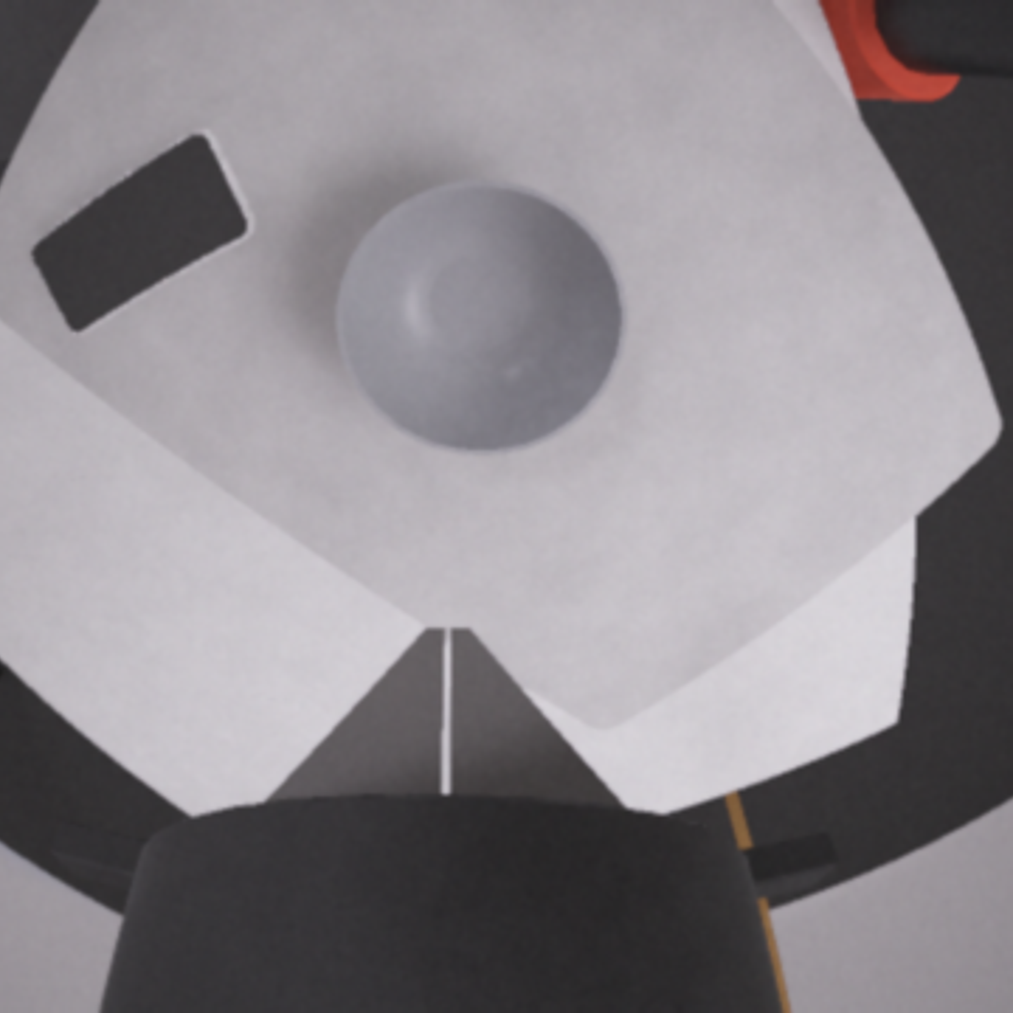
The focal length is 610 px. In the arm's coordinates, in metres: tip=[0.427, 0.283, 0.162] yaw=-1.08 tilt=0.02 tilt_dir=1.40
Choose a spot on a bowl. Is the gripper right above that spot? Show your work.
Bowl: at (482, 316)
Where the gripper would land: (459, 295)
Error right in the image ≈ 0.013 m
Error up in the image ≈ -0.012 m
Image right, in the arm's axes = (cos(yaw), sin(yaw)) = (cos(-1.08), sin(-1.08)) = (0.471, -0.882)
Image up, in the arm's axes = (-sin(yaw), cos(yaw)) = (0.882, 0.471)
Move = error right × image right + error up × image up = 0.013 × (0.471, -0.882) + (-0.012) × (0.882, 0.471) = (-0.004, -0.017) m
Target = tip + move = (0.427, 0.283) + (-0.004, -0.017) = (0.423, 0.266) m
Length of the move = √((-0.004)² + (-0.017)²) = 0.017 m
Lined up (within 0.02 m)? 0.017 < 0.02, so yes
